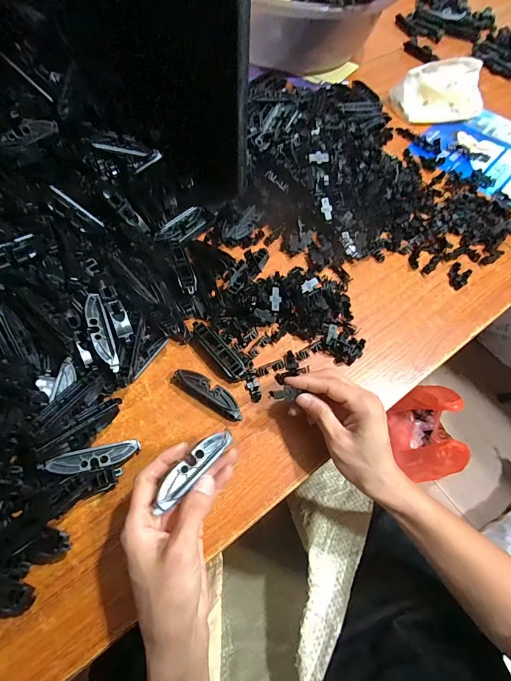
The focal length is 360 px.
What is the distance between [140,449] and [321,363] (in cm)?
20.4

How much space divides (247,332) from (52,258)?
0.715ft

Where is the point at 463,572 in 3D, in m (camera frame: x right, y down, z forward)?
(0.177, 0.197, 0.305)

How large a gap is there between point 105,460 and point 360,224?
0.40 metres

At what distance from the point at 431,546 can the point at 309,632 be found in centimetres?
13.4

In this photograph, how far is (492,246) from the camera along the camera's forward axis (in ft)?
1.52

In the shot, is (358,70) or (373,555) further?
(358,70)

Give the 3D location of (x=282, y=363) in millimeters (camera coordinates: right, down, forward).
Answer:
(29, 25, 386)

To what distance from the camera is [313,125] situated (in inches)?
19.30

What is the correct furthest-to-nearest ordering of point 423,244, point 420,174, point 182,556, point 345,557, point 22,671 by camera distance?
point 420,174
point 423,244
point 345,557
point 22,671
point 182,556

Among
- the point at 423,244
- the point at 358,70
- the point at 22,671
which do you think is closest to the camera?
the point at 22,671

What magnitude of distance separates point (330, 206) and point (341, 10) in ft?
1.11

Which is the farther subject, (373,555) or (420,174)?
(420,174)

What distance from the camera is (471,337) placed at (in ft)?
1.35

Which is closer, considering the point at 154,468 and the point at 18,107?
the point at 154,468

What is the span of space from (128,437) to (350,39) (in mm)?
747

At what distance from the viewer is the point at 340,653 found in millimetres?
328

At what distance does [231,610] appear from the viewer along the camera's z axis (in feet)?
1.36

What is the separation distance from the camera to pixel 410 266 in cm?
45.5

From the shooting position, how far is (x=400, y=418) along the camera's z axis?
89.7cm

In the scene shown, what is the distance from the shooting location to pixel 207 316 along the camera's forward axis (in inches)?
15.82

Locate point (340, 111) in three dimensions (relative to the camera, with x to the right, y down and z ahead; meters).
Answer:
(0.137, -0.370, 0.578)

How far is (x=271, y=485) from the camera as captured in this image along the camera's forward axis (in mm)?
334
